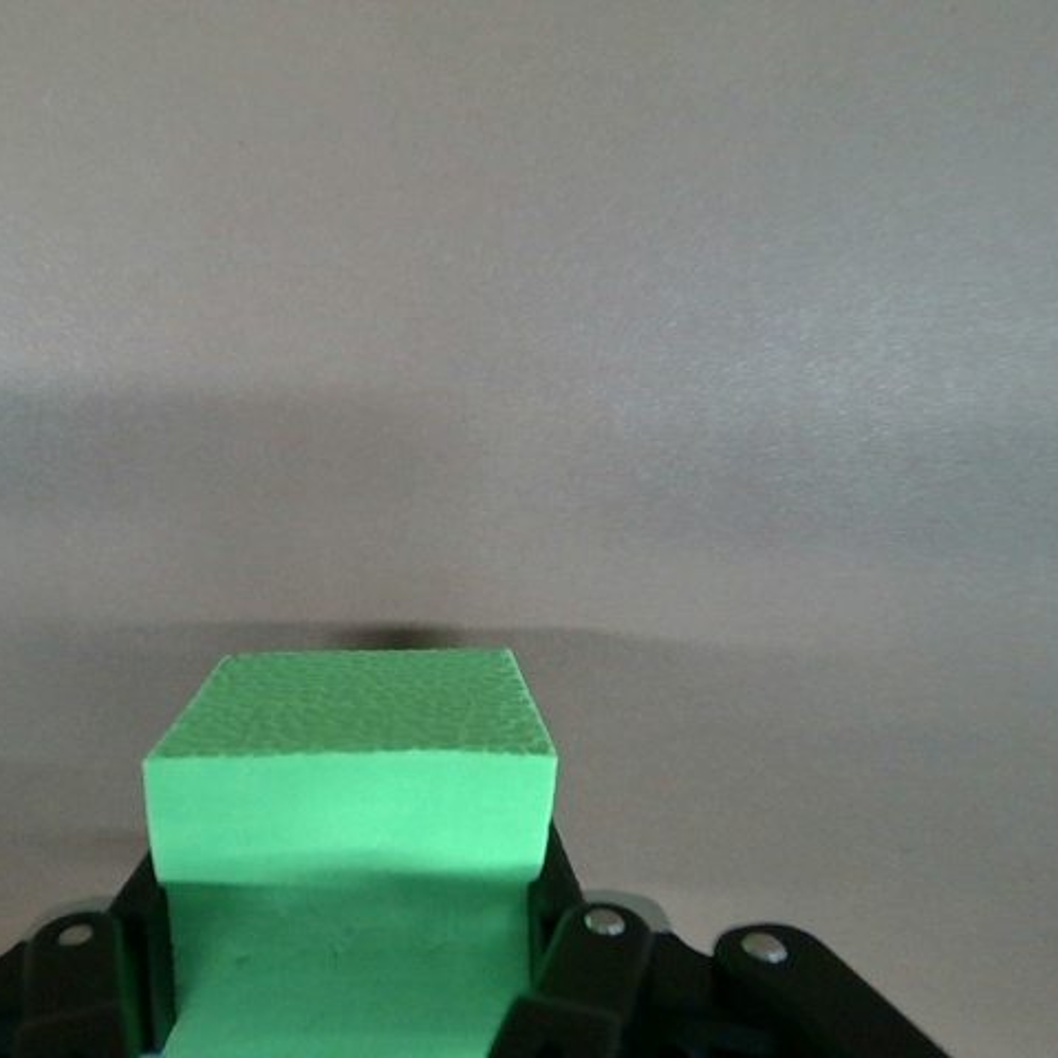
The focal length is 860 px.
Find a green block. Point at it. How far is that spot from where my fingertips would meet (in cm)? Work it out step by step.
Where the fingertips would meet: at (361, 842), depth: about 16.4 cm
Green block: at (351, 803), depth: about 12.3 cm
Ahead = object depth - fingertip depth = 12.3 - 16.4 = -4.1 cm
Right of the fingertips: about 0.1 cm
Down from the fingertips: about -2.1 cm
Total distance = sqrt(ahead^2 + right^2 + down^2) = sqrt((-4.1)^2 + 0.1^2 + (-2.1)^2) = 4.6 cm
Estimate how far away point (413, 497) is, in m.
0.208
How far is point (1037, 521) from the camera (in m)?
0.204
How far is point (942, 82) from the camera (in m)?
0.191
